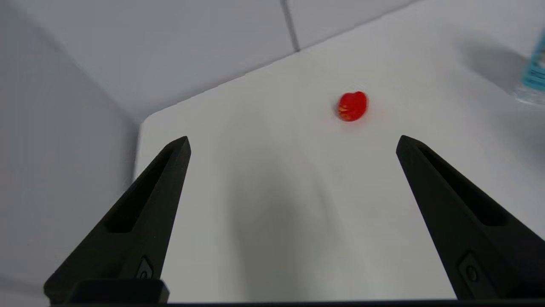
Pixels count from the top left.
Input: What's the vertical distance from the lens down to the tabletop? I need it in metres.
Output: 0.326 m
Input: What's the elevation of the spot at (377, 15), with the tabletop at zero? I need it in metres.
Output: 0.000 m
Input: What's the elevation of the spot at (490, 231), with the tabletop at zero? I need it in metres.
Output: 0.243 m
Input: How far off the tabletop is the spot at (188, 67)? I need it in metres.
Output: 0.057 m
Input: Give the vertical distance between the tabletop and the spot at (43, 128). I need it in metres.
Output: 0.159 m
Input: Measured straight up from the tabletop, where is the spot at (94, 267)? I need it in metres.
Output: 0.275 m
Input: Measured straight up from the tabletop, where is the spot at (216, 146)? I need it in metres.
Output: 0.000 m
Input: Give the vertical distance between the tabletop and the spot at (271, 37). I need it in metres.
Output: 0.044 m
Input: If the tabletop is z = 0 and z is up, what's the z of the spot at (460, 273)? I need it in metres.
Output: 0.229 m
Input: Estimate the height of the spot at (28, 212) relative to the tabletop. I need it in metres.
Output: 0.141 m
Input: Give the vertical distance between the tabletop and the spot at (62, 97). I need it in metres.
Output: 0.151 m
